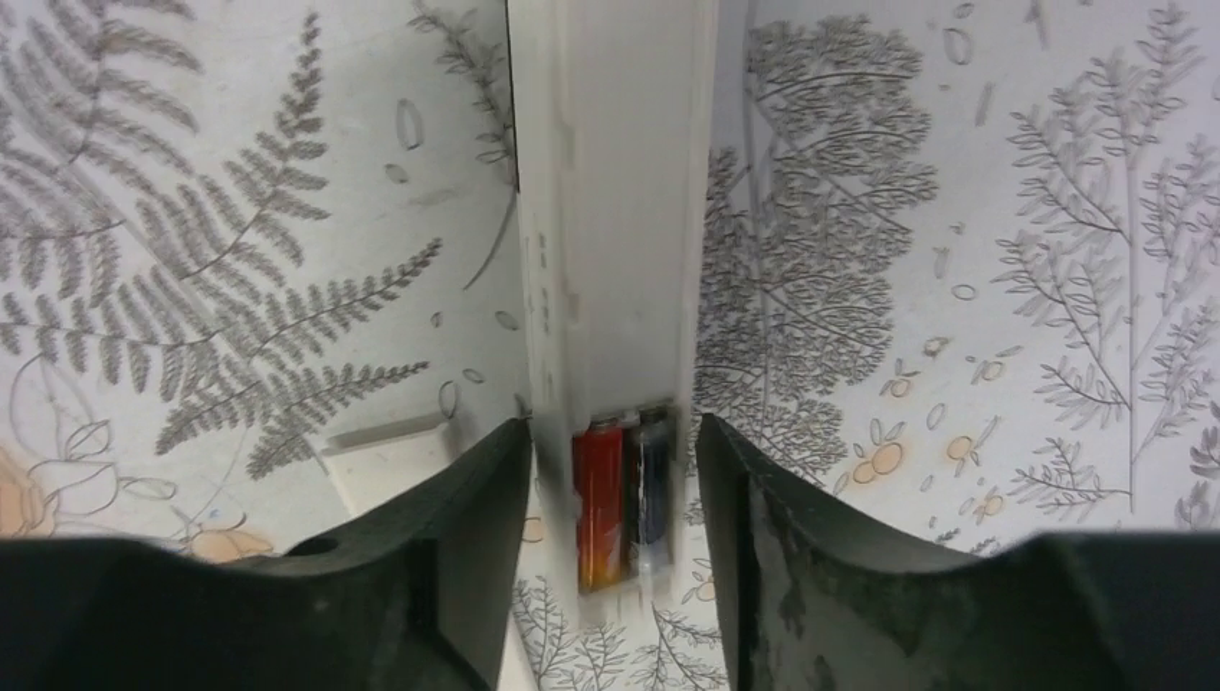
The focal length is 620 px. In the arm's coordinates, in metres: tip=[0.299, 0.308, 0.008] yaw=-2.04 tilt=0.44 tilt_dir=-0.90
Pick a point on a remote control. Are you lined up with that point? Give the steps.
Remote control: pixel (612, 216)
Where the gripper would land: (612, 429)
Gap right in the image ≈ -0.003 m
Gap up in the image ≈ 0.057 m
Image right, in the arm's axes = (cos(yaw), sin(yaw)) = (cos(-2.04), sin(-2.04)) = (-0.452, -0.892)
Image up, in the arm's axes = (-sin(yaw), cos(yaw)) = (0.892, -0.452)
Move = gap right × image right + gap up × image up = -0.003 × (-0.452, -0.892) + 0.057 × (0.892, -0.452) = (0.052, -0.023) m
New position = tip + move = (0.299, 0.308) + (0.052, -0.023) = (0.351, 0.285) m
Length of the move = √(0.052² + (-0.023)²) = 0.057 m
Lined up (within 0.02 m)? 0.057 ≥ 0.02, so no
